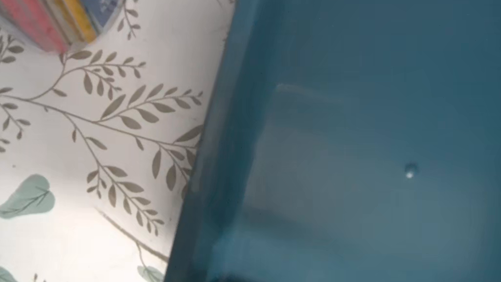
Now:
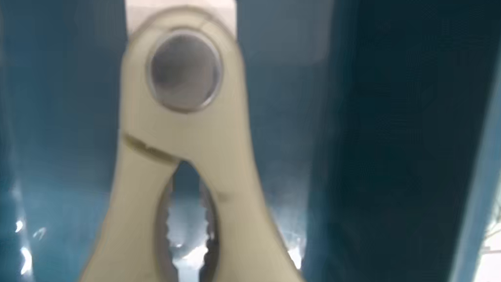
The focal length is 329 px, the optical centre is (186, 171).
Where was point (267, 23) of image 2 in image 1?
out of view
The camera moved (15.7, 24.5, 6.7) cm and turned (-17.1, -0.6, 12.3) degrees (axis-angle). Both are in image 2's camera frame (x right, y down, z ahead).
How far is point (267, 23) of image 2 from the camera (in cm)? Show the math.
Same point in image 1: out of view, so can't triangulate
Estimated depth ≈ 12.1 cm
